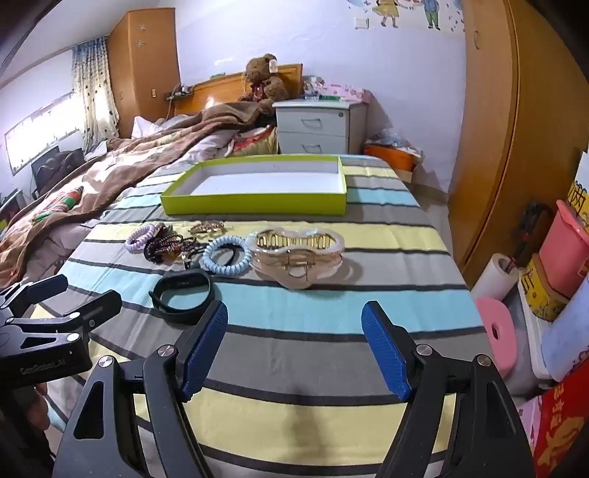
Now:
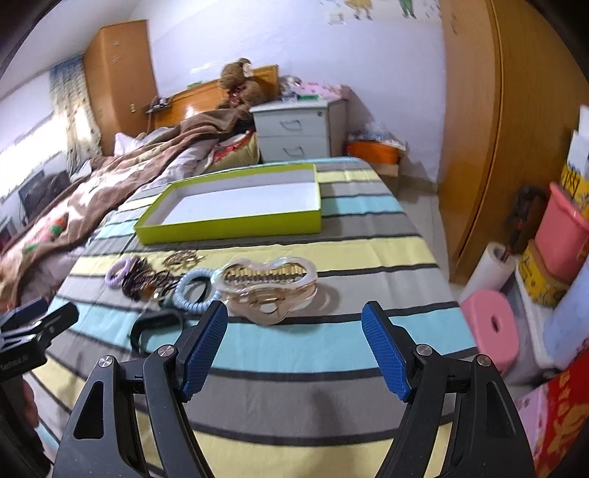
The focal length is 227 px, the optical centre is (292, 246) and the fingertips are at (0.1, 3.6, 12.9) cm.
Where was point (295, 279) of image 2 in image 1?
[324, 247]
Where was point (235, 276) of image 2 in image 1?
[266, 243]
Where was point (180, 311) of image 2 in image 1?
[208, 273]
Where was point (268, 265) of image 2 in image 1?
[300, 233]
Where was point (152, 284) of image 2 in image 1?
[178, 248]
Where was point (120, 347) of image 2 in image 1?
[138, 306]
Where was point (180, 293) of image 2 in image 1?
[207, 257]
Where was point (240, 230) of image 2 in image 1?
[268, 206]
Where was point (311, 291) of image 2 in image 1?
[337, 261]
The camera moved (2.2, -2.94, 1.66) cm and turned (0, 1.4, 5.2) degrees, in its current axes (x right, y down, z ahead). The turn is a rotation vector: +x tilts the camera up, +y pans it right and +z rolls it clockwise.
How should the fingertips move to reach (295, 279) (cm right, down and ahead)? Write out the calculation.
In image 1: (324, 247)
Lens distortion: small
Without the rotation = (324, 247) rotated by (0, -1.4, -5.2) degrees = (318, 244)
Shift in y = 244 − 279 = -35 px
Pixels from centre = 244 − 246 = -2 px
Depth = (focal length × move down − pixels from centre × move ahead) ÷ shift = (227 × (-2.94) − (-2) × 1.66) ÷ (-35) = (-667.38 − (-3.32)) ÷ (-35) = -664.06 ÷ (-35) = 19.0 cm
Right of the camera = (x − centre x) × depth ÷ focal length = (295 − 292) × 19.0 ÷ 227 = 0.3 cm
Down from the camera = (y − centre y) × depth ÷ focal length = (279 − 246) × 19.0 ÷ 227 = 2.8 cm
Offset = (right, down, depth) − fingertips = (0.3, 2.8, 19.0) − (0.1, 3.6, 12.9) = (0.2, -0.8, 6.1) cm
Between the fingers? no
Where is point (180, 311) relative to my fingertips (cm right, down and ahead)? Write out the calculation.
In image 1: (208, 273)
Lens distortion: too large to triangulate
Depth ≈ 20.4 cm
Right of the camera ≈ -11.4 cm
Down from the camera ≈ 6.6 cm
Offset = (right, down, depth) − fingertips = (-11.4, 6.6, 20.4) − (0.1, 3.6, 12.9) = (-11.5, 3.0, 7.5) cm
Between the fingers? no
